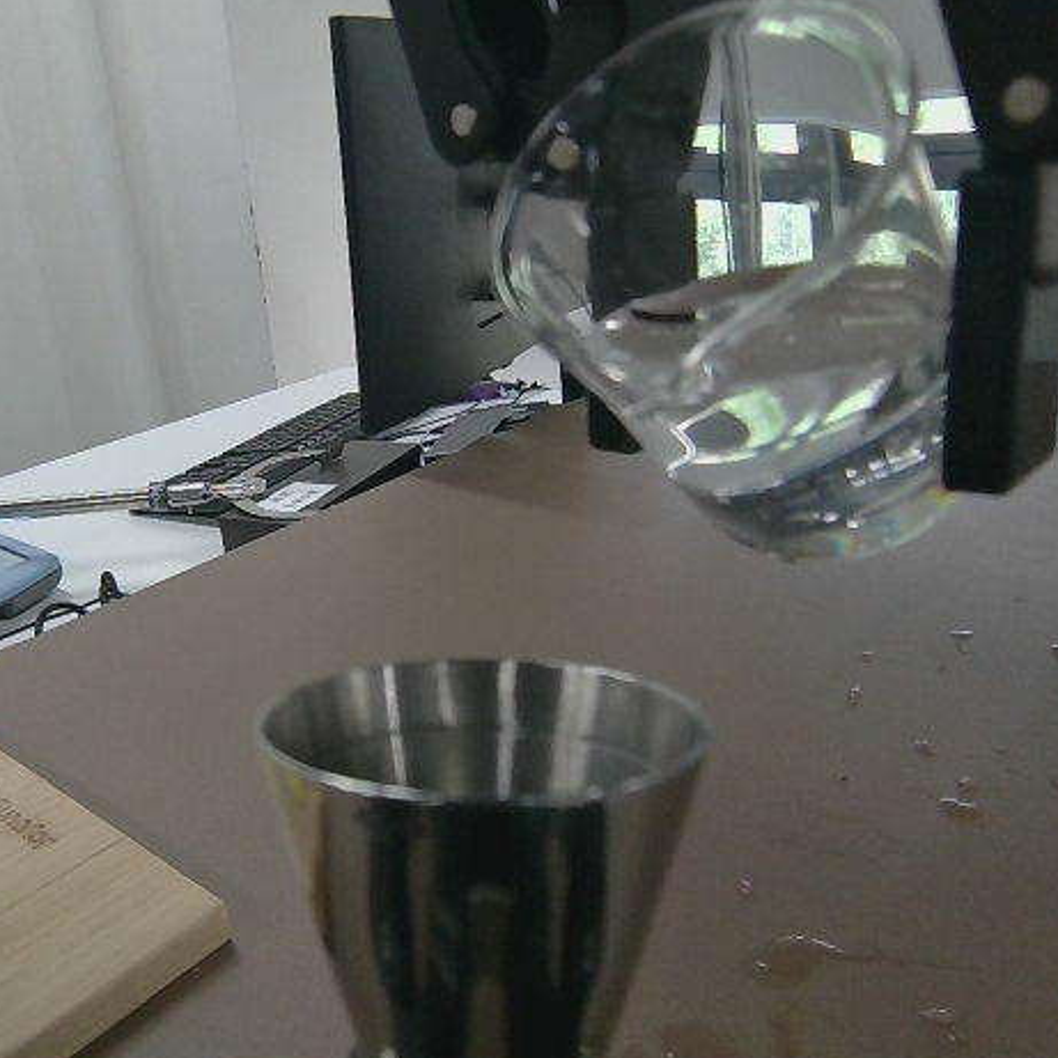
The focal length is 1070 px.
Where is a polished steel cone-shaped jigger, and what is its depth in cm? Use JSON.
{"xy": [485, 811], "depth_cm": 13.5}
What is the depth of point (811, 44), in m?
0.12
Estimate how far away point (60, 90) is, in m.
2.40
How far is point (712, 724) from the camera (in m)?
0.49
